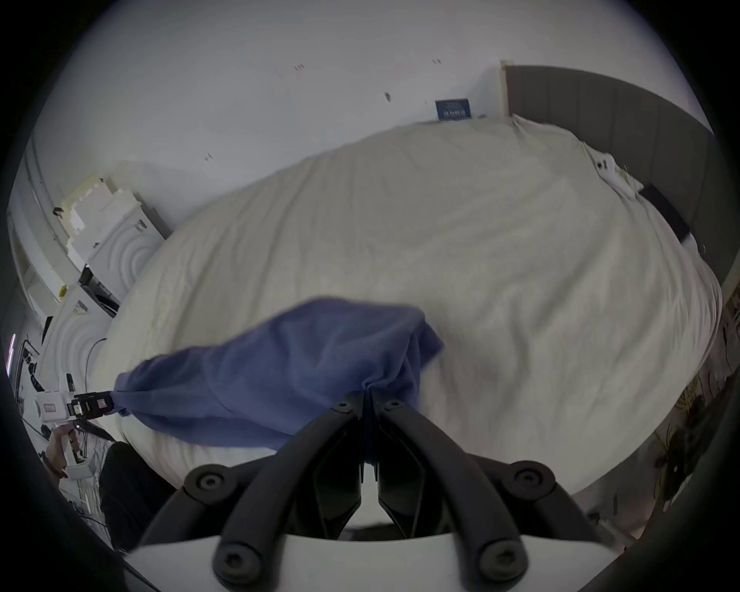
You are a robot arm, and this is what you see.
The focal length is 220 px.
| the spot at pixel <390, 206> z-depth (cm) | 35.2 |
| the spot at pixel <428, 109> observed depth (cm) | 78.3 |
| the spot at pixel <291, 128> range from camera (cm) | 81.5 |
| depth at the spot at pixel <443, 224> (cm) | 29.0 |
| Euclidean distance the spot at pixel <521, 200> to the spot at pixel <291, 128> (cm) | 105.3 |
